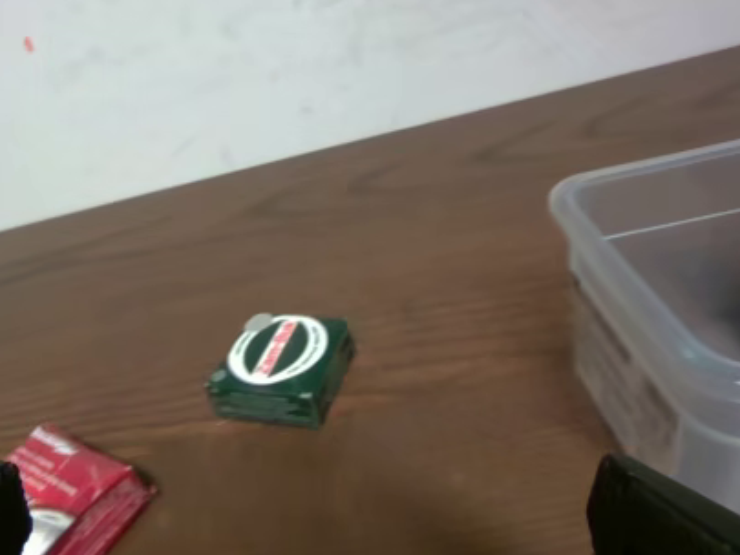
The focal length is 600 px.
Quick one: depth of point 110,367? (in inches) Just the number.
14.8
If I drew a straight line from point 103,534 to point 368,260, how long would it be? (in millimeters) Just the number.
247
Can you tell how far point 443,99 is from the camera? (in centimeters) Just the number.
60.0
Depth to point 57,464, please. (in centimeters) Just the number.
26.4
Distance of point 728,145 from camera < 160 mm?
no
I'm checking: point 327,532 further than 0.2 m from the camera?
yes
